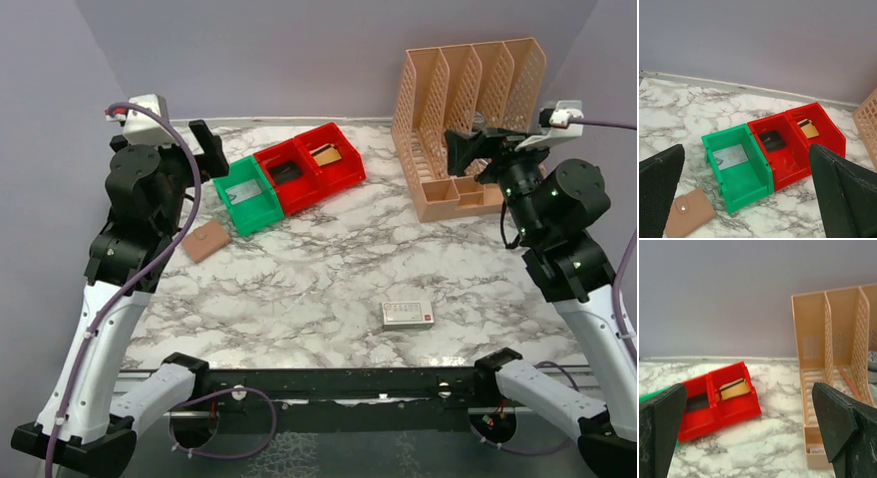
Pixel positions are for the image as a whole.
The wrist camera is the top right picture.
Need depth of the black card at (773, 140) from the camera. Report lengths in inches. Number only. 24.5
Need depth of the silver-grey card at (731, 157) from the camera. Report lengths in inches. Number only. 22.6
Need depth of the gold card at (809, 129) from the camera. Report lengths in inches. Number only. 26.1
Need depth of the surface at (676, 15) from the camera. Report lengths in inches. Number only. 21.5
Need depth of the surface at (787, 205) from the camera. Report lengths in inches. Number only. 20.9
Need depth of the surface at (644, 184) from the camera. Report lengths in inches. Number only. 3.7
